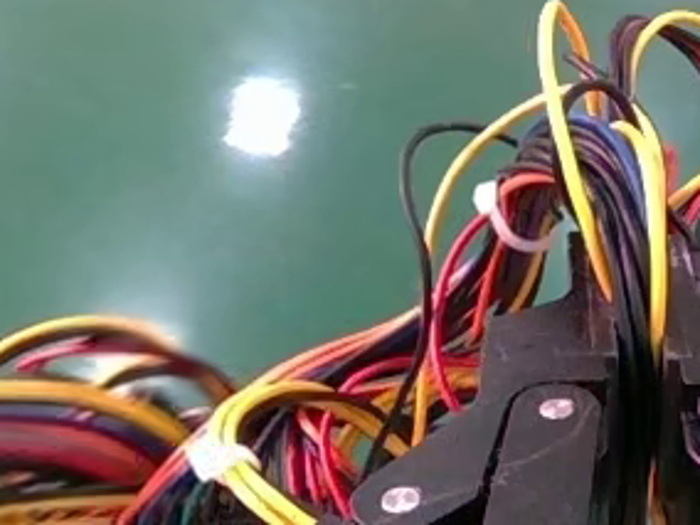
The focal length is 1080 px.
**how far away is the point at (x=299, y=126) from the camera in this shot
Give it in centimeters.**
231.3

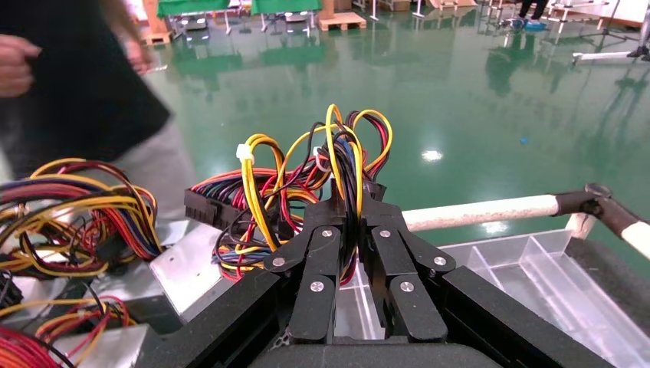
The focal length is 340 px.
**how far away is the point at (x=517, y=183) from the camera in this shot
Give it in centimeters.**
207.7

